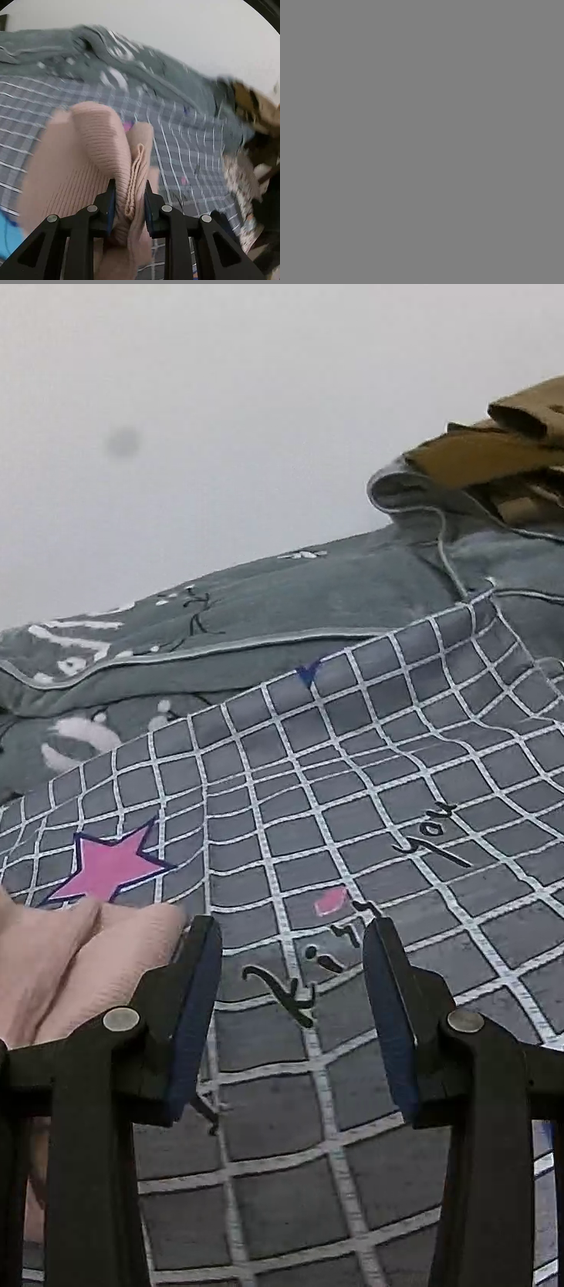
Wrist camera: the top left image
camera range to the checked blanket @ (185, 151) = 0.396m.
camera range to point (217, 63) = 0.672m.
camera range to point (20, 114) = 0.224m.
